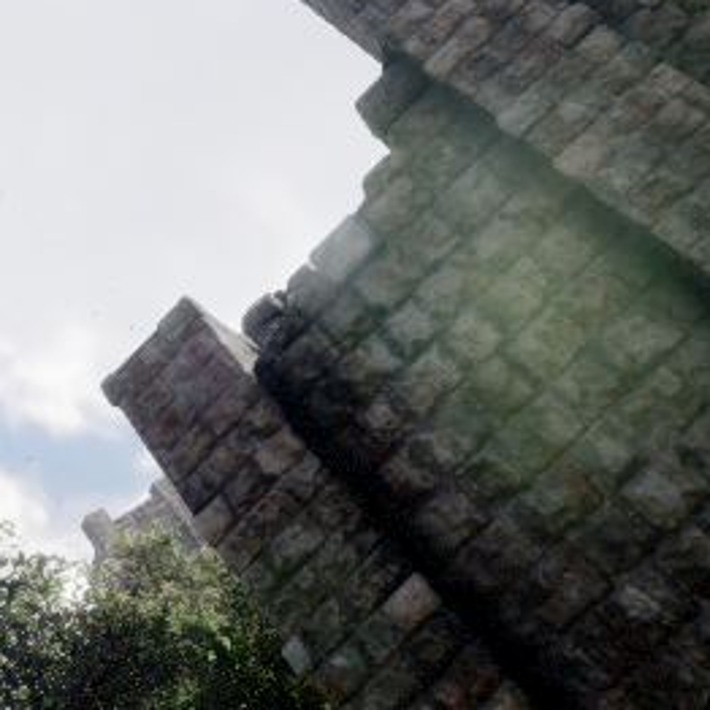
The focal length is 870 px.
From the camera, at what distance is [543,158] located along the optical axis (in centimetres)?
841

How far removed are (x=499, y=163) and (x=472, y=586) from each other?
383cm

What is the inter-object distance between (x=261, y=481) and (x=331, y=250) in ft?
7.75

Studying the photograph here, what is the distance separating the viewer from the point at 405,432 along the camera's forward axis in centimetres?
854

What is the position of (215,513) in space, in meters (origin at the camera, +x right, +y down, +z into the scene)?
(-1.36, 1.46, 8.54)

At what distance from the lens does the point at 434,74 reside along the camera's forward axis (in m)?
8.71

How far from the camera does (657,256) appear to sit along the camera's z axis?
8.25 metres

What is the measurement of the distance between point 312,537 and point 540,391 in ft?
7.87

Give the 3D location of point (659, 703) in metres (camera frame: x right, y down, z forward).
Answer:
(2.18, 2.52, 7.82)

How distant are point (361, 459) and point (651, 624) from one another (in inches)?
99.7

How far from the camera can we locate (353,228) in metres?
8.92

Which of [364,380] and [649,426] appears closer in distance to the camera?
[649,426]

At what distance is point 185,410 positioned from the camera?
348 inches

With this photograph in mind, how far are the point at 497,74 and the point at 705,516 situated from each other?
4.15 m

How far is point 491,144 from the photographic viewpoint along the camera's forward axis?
8.77m

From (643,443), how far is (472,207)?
2.50 meters

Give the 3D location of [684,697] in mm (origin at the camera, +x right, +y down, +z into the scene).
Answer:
(2347, 2461, 7792)

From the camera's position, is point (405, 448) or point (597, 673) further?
point (405, 448)

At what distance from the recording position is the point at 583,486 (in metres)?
8.14

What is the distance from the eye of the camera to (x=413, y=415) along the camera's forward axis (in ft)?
28.0

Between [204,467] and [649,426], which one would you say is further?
[204,467]
